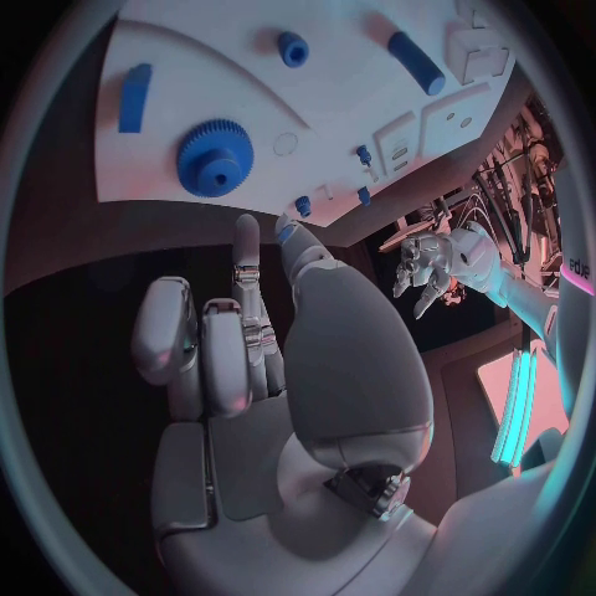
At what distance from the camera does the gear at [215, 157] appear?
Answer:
9.1 cm
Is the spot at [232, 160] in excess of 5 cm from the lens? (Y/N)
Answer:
Y
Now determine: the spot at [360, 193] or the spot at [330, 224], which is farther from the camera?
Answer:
the spot at [330, 224]
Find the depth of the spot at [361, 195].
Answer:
26.0 cm
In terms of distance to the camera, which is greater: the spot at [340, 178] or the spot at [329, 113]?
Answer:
the spot at [340, 178]
